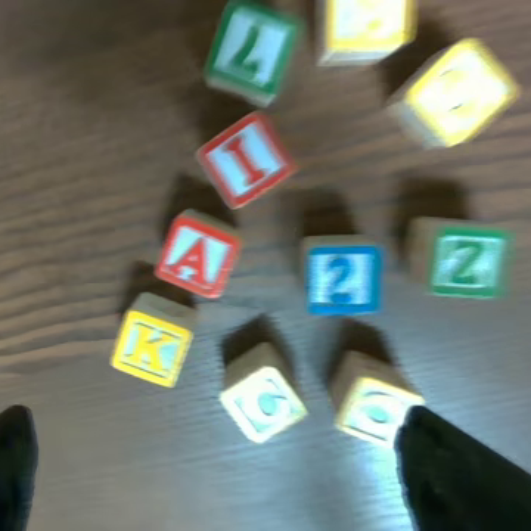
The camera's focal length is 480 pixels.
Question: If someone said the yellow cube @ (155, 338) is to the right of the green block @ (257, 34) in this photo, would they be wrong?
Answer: yes

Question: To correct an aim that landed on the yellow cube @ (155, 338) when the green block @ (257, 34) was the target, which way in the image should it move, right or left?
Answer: right

